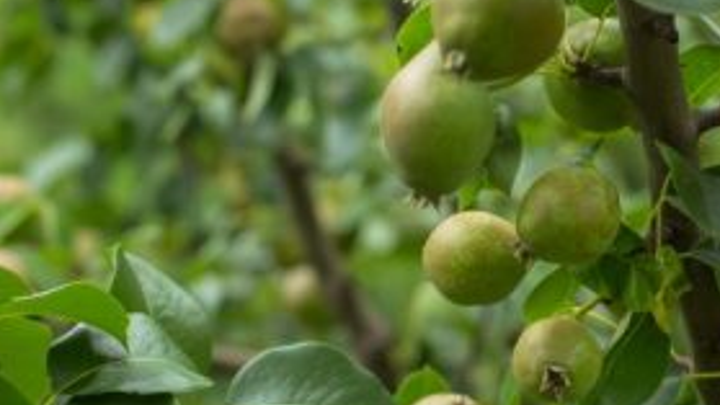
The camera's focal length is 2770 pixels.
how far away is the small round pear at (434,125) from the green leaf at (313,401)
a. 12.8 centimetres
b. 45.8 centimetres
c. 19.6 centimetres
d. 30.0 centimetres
c
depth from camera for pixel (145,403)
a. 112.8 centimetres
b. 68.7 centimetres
a
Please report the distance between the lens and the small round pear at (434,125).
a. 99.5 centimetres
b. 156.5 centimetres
a
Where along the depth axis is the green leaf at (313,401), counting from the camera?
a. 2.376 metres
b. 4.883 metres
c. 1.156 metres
c
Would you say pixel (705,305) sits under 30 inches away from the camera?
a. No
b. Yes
a
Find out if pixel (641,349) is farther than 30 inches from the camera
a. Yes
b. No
a
